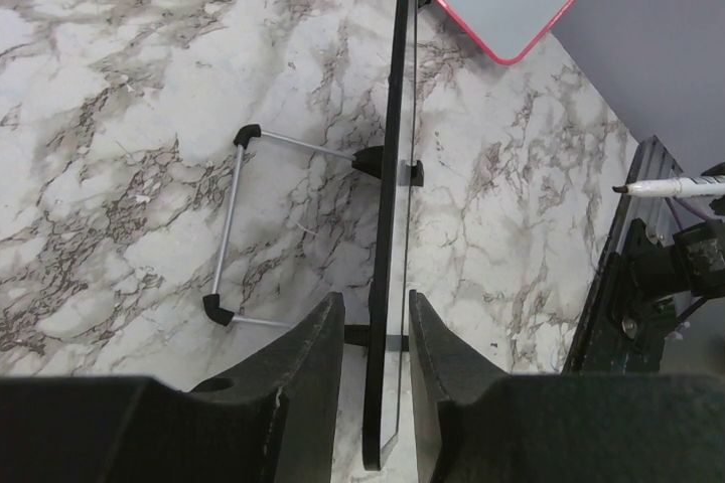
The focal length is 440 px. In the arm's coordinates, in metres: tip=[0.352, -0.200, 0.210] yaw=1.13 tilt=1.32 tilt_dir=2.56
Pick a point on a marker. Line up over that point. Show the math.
Marker: at (708, 185)
Going straight down, the gripper lands at: (244, 370)
Error right in the picture ~ 0.156 m
Error up in the picture ~ 0.069 m
Picture right, in the arm's axes = (cos(yaw), sin(yaw)) = (cos(1.13), sin(1.13)) = (0.427, 0.904)
Picture up, in the arm's axes = (-sin(yaw), cos(yaw)) = (-0.904, 0.427)
Move = error right * picture right + error up * picture up = 0.156 * (0.427, 0.904) + 0.069 * (-0.904, 0.427) = (0.004, 0.170) m
Goal = tip + move = (0.352, -0.200) + (0.004, 0.170) = (0.356, -0.030) m
Length of the move = sqrt(0.004**2 + 0.170**2) = 0.170 m
Already lined up (within 0.02 m)? 0.170 >= 0.02, so no
